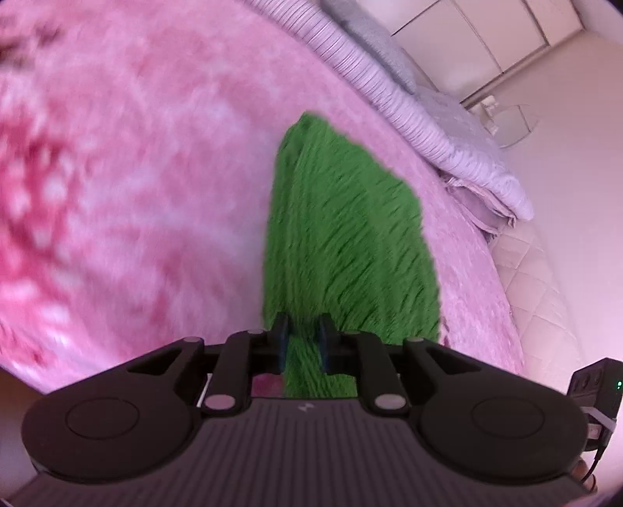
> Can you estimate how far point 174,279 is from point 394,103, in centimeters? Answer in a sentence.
A string stretched from point 394,103 to point 174,279 would measure 85 centimeters.
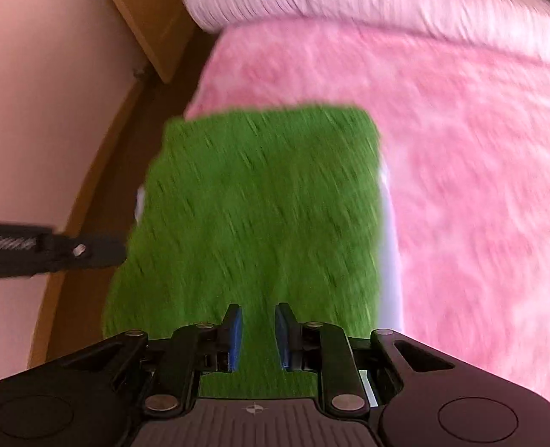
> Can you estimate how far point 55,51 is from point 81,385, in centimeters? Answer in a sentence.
A string stretched from point 81,385 to point 55,51 would measure 147 centimeters.
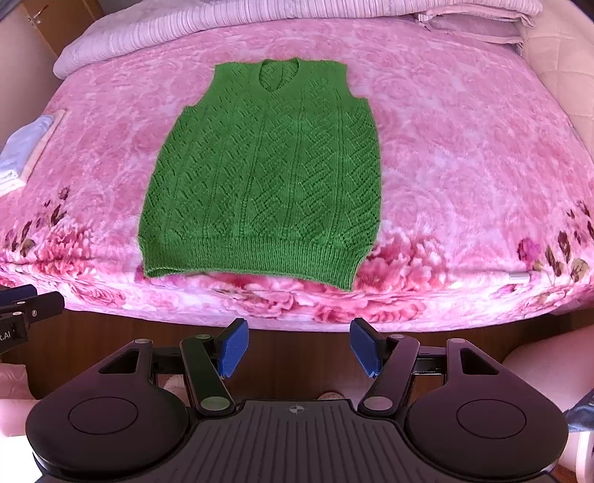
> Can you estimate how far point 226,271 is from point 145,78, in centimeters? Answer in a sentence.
A string stretched from point 145,78 to point 226,271 would measure 72 centimeters.
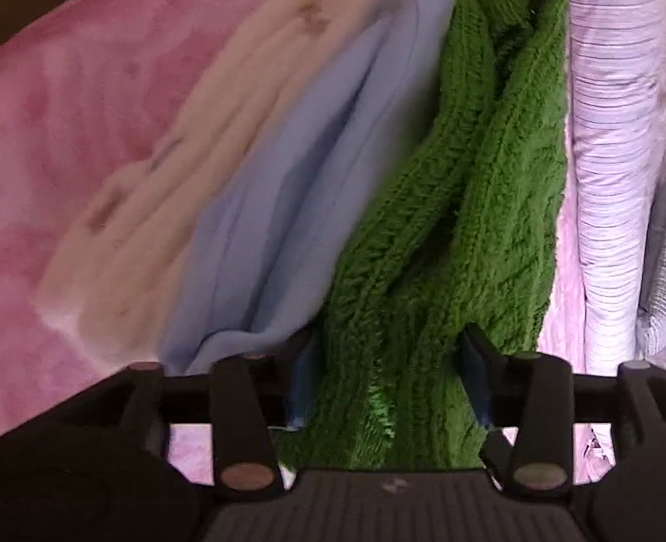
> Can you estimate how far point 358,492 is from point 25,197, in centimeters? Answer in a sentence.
A string stretched from point 25,197 to point 358,492 would measure 19 centimeters.
